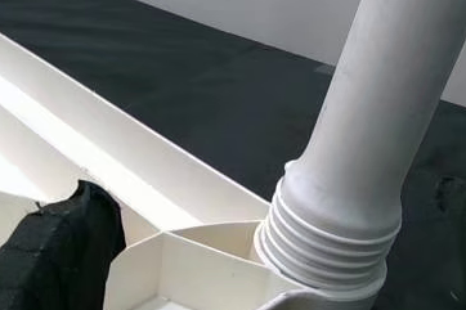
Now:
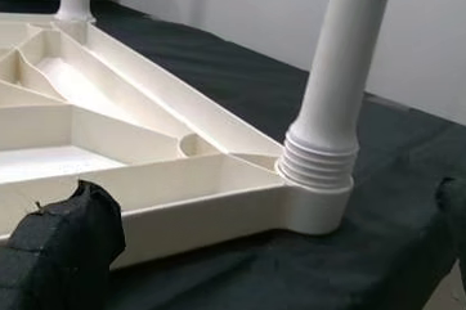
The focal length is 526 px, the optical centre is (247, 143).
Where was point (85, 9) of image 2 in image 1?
out of view
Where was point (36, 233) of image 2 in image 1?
on the gripper
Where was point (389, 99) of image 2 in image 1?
hidden
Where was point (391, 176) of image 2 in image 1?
hidden
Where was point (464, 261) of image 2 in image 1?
on the gripper
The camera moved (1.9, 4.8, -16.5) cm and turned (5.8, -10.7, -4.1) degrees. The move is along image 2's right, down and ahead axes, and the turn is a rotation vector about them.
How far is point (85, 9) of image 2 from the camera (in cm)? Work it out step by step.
In image 1: out of view, so can't triangulate
Depth by eye ≈ 68.6 cm
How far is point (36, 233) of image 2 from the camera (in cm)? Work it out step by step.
In image 1: it moves with the camera, so can't triangulate
Depth by eye ≈ 7.8 cm
